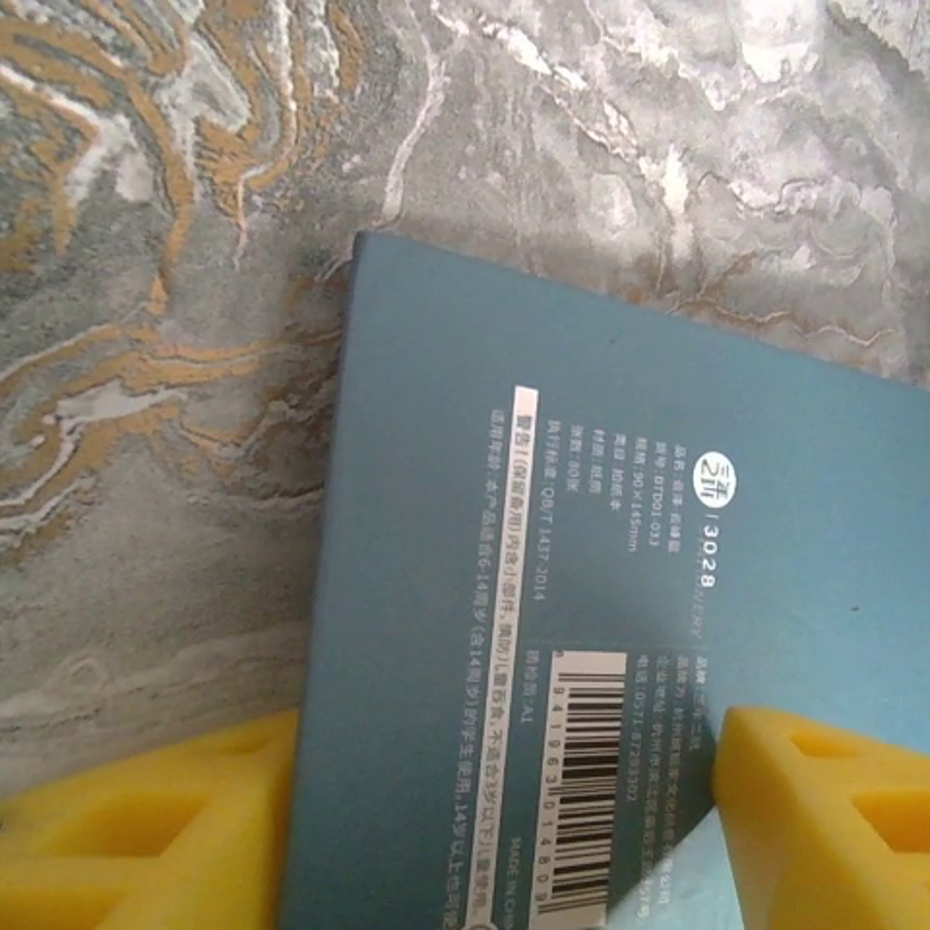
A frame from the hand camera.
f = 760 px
Give me the in-plane correction for aiming the gripper at the teal book at column 665, row 545. [cm] Right by 1.6 cm; up by 2.4 cm.
Quick one: depth of the teal book at column 665, row 545 in cm? 9.1 cm.
